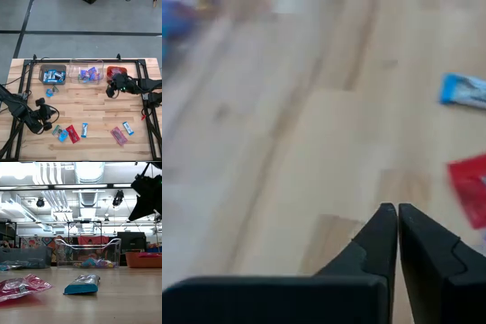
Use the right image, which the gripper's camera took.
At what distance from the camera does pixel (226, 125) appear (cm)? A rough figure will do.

30 cm.

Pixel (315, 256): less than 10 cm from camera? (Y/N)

N

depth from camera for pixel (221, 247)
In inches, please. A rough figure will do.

Roughly 10 in from the viewpoint.

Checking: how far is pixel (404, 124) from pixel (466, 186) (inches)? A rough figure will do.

Just about 3 in.

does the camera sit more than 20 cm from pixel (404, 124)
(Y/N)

Y

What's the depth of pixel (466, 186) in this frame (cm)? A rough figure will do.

About 21 cm.

